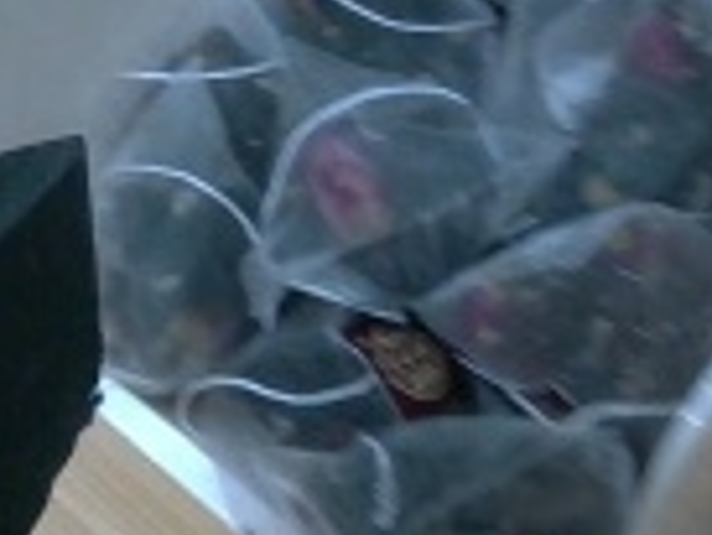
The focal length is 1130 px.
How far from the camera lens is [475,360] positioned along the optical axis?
16.4cm

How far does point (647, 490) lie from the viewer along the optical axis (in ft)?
0.389

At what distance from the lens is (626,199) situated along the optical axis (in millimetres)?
169

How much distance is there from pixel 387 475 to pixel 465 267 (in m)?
0.037

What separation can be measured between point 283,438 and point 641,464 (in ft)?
0.189

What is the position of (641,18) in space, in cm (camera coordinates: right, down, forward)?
(4.4, -3.8, 16.9)

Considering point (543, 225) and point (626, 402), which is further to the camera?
point (543, 225)

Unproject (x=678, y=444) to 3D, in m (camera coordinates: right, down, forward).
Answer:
(0.033, 0.018, 0.114)

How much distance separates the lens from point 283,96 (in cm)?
19.5

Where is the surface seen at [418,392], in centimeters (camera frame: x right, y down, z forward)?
(1.0, 1.9, 17.3)

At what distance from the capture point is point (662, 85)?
0.168 meters

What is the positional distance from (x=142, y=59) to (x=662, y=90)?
0.099 meters

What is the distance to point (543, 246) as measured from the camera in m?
0.162

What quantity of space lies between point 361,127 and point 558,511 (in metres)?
0.070

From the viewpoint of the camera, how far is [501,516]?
0.142 m

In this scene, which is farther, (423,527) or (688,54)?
(688,54)

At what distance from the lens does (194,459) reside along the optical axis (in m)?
0.175

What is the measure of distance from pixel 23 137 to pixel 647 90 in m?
0.110

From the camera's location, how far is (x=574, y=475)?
13.6 centimetres

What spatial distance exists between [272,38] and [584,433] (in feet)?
0.327

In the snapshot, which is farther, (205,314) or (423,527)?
(205,314)
